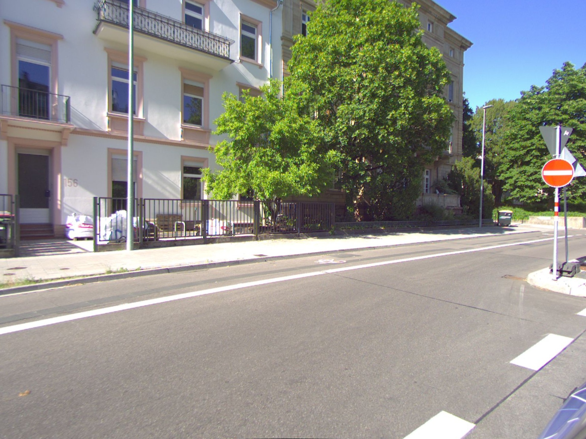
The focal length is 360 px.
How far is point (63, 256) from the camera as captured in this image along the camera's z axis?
9.58 metres

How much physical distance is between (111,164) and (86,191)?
4.89 ft

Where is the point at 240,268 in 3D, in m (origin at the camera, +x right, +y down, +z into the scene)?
(-1.26, 1.14, 8.76)

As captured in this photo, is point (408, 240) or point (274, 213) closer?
point (408, 240)

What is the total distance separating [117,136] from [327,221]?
9.99 m

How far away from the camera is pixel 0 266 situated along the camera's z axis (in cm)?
803

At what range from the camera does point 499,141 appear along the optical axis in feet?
160

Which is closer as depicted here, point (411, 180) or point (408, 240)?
point (408, 240)

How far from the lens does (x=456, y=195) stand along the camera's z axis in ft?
88.2

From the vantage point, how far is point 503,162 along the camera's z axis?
38730 millimetres

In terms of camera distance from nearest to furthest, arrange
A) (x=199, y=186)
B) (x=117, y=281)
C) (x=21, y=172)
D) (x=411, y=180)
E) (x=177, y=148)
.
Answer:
(x=117, y=281), (x=21, y=172), (x=177, y=148), (x=199, y=186), (x=411, y=180)

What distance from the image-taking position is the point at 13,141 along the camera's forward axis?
12.9m

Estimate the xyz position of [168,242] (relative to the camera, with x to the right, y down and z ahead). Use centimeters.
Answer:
(-408, 72, 1193)

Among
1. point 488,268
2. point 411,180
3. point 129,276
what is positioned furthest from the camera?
point 411,180

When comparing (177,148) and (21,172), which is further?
(177,148)

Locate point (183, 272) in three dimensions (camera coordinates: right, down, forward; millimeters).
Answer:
(-2446, 1149, 8148)

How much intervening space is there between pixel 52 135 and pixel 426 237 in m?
15.9

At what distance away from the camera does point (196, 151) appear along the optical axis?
17.3 meters

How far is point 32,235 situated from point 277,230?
9.10 m

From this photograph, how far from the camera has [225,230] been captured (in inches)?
619

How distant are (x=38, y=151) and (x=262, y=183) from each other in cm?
880

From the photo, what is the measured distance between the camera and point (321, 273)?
8.33 metres

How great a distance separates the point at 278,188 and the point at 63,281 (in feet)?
28.1
